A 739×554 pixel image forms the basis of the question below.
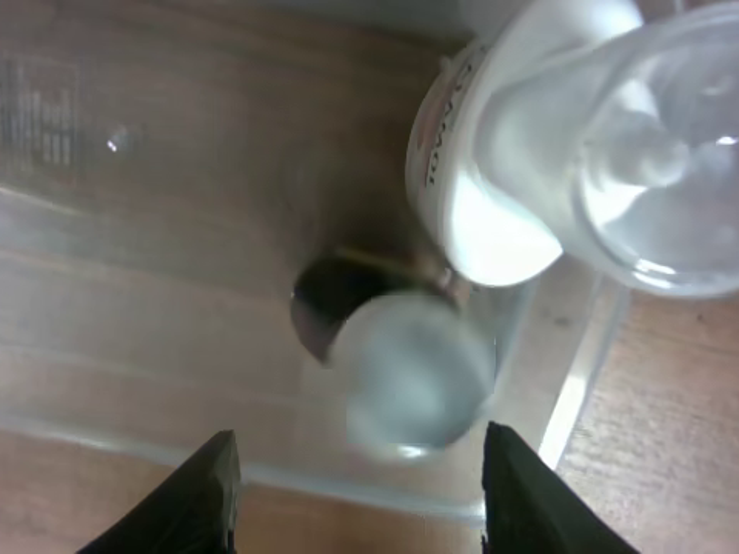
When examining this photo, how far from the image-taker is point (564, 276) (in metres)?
0.211

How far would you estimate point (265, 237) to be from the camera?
8.27 inches

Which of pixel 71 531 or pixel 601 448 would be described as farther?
pixel 71 531

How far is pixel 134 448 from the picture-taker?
24.3cm

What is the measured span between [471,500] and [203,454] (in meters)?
0.198

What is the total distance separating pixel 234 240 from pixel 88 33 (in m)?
0.099

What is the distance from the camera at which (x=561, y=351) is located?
0.723 ft

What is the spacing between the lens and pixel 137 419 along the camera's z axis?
9.36 inches

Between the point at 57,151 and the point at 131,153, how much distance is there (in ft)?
0.107

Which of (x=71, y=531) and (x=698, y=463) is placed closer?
(x=698, y=463)

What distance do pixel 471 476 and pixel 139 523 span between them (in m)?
0.207

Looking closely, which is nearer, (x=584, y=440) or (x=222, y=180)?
(x=222, y=180)

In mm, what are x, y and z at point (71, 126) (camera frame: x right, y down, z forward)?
(-123, -62, 199)

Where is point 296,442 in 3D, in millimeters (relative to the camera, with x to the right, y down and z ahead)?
(-35, 79, 238)

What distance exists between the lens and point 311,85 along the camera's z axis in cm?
19.2

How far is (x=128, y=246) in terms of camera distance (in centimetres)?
21.3

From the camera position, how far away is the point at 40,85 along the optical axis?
19.4 centimetres

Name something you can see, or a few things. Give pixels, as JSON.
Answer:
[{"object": "clear cap", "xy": [530, 154]}, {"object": "round cap", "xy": [391, 347]}]
